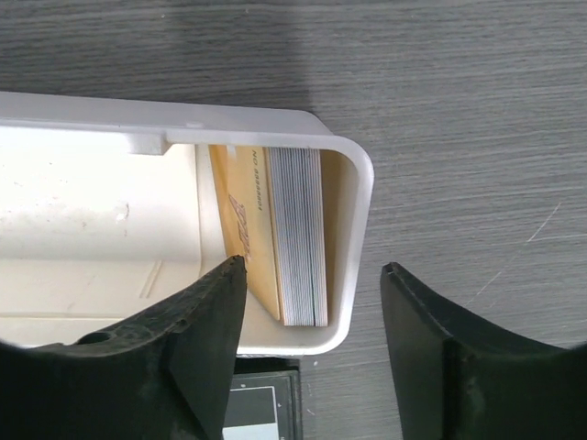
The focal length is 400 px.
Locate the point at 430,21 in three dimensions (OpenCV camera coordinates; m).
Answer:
(0.059, -0.086, 0.167)

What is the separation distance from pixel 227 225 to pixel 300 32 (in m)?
0.095

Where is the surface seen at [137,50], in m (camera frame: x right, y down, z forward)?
(-0.065, -0.071, 0.170)

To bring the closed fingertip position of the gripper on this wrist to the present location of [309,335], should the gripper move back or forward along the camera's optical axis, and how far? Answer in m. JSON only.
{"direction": "forward", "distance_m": 0.026}

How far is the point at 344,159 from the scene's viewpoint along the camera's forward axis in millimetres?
137

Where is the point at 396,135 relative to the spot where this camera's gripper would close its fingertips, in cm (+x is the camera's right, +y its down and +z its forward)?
(4.3, -5.9, 4.2)

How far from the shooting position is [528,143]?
19.5 centimetres

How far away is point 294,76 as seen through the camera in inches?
6.95

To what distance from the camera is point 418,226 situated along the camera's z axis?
0.217m

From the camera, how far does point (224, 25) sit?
0.545ft

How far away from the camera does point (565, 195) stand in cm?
21.1

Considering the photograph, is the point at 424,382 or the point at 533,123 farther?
the point at 533,123

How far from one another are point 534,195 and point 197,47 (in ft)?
0.616

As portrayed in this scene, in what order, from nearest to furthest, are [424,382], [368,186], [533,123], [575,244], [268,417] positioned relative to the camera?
[424,382] < [368,186] < [533,123] < [575,244] < [268,417]

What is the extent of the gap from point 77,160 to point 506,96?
0.205 meters

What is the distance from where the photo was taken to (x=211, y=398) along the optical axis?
10.4 cm

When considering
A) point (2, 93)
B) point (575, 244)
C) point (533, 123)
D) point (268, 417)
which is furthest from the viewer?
point (268, 417)

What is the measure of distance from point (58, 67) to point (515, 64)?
202 millimetres

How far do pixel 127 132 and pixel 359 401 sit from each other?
0.818 feet

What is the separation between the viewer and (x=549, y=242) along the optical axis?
0.739ft

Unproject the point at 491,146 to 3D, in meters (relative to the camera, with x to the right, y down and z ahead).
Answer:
(0.101, -0.038, 0.195)

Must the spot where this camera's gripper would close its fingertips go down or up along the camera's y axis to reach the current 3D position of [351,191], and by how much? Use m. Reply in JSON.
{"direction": "up", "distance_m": 0.027}

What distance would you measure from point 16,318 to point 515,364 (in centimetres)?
19.7

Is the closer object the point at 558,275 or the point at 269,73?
the point at 269,73

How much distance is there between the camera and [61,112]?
0.493 feet

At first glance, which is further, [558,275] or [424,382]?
[558,275]

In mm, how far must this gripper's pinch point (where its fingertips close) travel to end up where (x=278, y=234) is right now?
18
